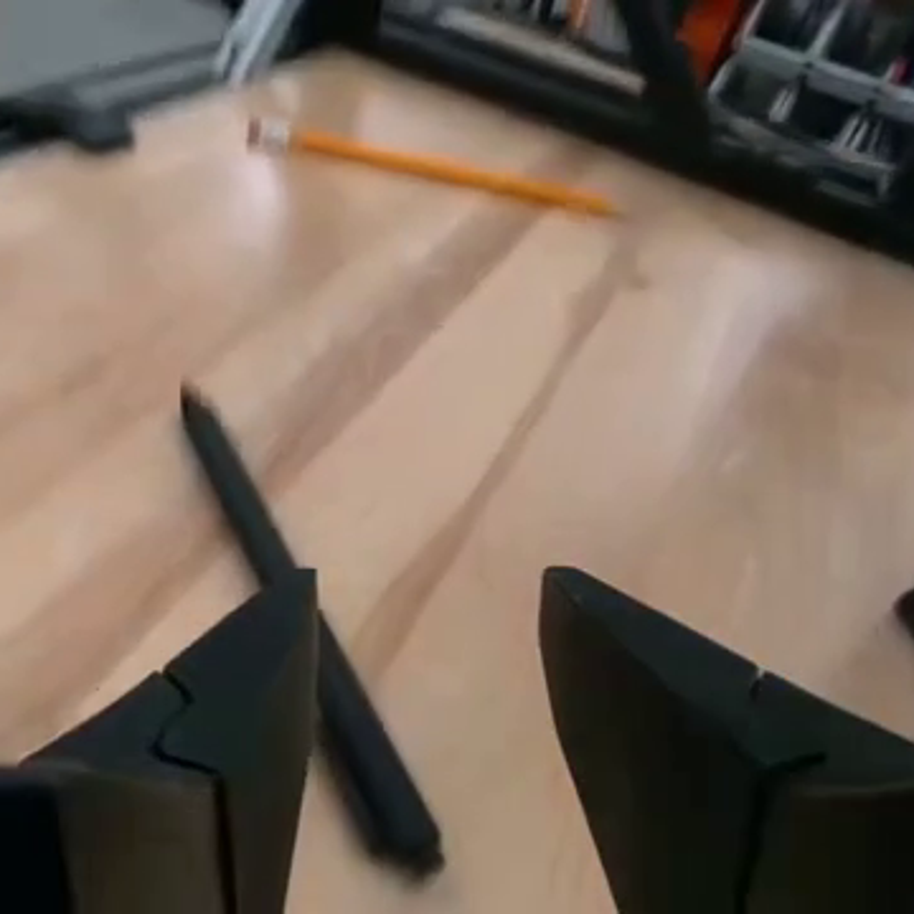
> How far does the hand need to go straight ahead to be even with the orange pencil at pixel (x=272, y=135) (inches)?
12.8
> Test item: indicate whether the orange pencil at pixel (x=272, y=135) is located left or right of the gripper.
left
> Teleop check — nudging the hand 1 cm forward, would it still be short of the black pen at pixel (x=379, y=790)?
yes
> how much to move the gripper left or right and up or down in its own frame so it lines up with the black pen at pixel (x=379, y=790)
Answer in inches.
left: 0.2; down: 2.3
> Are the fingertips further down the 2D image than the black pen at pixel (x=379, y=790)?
no
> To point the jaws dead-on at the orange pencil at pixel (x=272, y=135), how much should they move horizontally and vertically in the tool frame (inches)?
left: 1.8; up: 2.5
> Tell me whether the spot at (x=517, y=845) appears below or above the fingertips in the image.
below
